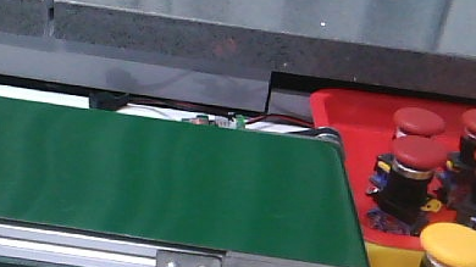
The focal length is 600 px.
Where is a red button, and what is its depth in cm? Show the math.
Pixel: (418, 153)
Endpoints: (393, 153), (446, 153)
Size in pixels = 446 − 393 = 53 px
True size ≈ 3.5 cm
Depth = focal length × true size ÷ size in pixels = 600 × 3.5 ÷ 53 = 39.6 cm
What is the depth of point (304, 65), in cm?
57.8
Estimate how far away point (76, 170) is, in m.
0.355
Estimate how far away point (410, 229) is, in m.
0.422
